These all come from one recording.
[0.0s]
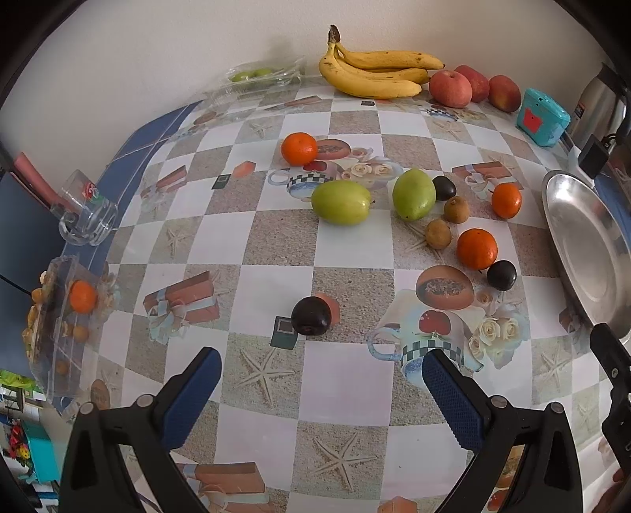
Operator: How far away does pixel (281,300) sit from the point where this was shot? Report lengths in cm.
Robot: Around 19.1 centimetres
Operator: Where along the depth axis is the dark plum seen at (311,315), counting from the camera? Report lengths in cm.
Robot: Around 16.3 centimetres
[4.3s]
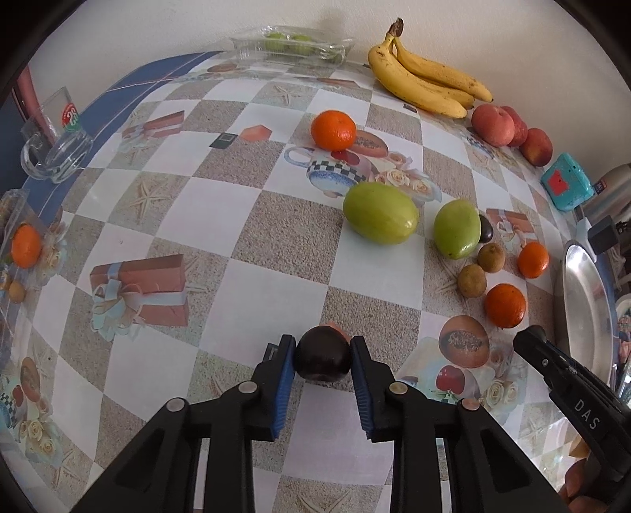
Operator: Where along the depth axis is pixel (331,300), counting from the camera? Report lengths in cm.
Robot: Around 14.8 centimetres
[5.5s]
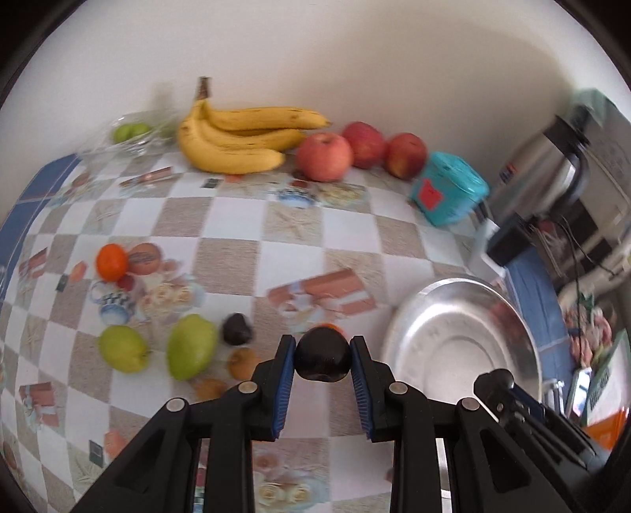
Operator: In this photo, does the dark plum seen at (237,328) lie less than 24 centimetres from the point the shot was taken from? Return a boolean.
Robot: True
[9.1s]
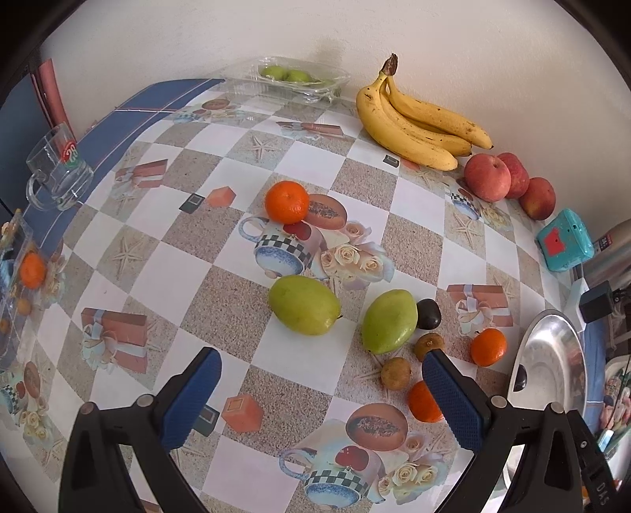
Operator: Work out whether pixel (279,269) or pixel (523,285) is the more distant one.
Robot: Pixel (523,285)
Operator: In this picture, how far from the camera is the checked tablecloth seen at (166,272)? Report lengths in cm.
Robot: Around 18.4 centimetres
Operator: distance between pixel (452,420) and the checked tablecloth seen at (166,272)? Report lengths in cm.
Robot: Around 22.7 centimetres
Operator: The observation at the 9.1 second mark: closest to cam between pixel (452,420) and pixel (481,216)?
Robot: Pixel (452,420)
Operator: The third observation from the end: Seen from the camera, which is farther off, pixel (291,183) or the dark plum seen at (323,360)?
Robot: Pixel (291,183)
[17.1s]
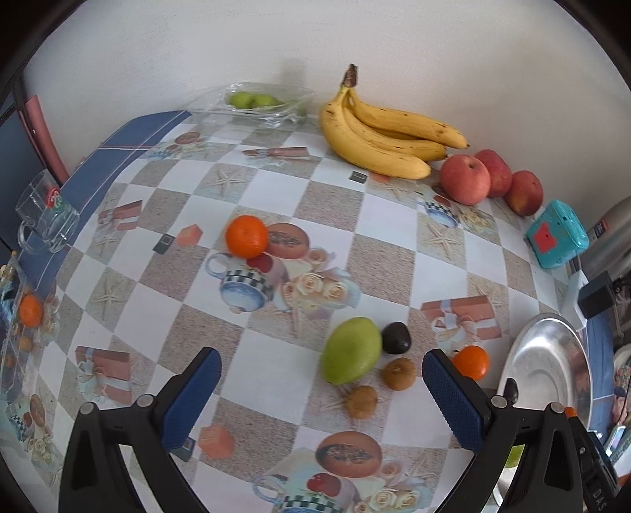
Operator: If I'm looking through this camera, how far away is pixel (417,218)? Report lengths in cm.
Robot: Around 25.5 centimetres
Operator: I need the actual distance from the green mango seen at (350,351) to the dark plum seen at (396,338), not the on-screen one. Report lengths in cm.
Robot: Around 4.5 centimetres
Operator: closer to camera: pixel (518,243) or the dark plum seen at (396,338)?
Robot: The dark plum seen at (396,338)
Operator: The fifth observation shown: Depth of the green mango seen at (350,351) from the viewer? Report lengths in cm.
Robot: Around 15.4 centimetres
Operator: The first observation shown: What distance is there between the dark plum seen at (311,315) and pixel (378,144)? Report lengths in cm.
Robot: Around 21.4 centimetres
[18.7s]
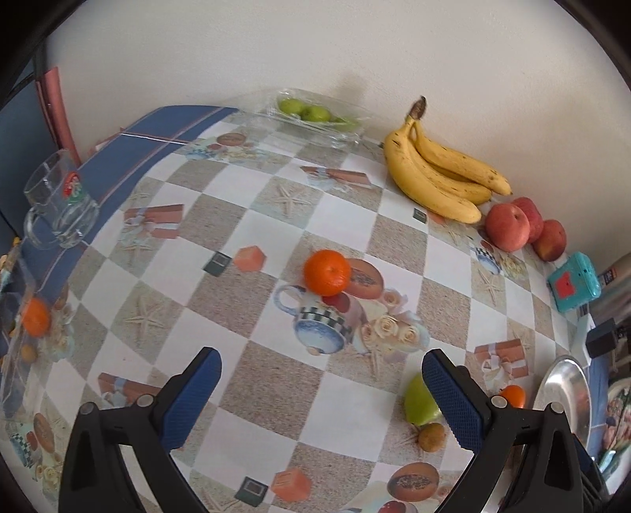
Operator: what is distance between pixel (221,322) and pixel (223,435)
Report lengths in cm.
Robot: Around 9.3 centimetres
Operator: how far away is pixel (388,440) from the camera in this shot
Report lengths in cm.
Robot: Around 15.7 centimetres
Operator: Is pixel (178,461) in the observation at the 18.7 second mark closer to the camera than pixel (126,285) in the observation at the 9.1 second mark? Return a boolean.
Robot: True
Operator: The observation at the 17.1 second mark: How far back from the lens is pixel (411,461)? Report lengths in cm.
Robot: Around 14.4 centimetres
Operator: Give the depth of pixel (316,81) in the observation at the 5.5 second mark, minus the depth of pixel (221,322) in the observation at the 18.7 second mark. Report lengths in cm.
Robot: 10.8 centimetres
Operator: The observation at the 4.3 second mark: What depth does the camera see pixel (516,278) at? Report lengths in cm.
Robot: Around 17.9 centimetres
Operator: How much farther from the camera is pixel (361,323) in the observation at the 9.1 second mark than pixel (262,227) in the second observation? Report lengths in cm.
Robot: 3.1 centimetres
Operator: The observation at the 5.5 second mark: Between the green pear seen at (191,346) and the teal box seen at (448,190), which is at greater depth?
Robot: The teal box
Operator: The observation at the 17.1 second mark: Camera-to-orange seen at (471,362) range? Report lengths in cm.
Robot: Around 15.6 centimetres
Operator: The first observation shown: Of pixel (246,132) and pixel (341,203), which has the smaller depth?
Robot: Pixel (341,203)
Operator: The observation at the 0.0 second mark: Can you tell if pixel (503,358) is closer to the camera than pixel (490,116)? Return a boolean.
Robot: True
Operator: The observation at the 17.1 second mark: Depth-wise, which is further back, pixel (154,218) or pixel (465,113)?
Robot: Pixel (465,113)
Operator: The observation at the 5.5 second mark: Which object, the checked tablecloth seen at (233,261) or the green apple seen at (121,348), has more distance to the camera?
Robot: The checked tablecloth
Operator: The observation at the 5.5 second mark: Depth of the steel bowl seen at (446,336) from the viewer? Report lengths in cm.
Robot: Around 22.8 centimetres
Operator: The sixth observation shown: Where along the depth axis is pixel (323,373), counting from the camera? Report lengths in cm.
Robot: Around 18.0 centimetres
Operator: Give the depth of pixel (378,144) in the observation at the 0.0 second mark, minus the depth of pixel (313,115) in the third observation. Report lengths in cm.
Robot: -4.1 centimetres
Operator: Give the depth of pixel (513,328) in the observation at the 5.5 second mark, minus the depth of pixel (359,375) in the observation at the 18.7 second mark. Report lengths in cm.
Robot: 3.7 centimetres
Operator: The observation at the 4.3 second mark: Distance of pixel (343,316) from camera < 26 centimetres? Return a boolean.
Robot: True
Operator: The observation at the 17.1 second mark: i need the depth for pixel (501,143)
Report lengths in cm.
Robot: Around 28.8 centimetres
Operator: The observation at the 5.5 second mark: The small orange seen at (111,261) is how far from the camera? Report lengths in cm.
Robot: Around 16.9 centimetres
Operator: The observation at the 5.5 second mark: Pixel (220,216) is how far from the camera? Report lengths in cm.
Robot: Around 24.6 centimetres
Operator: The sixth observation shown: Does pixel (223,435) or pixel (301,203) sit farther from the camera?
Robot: Pixel (301,203)
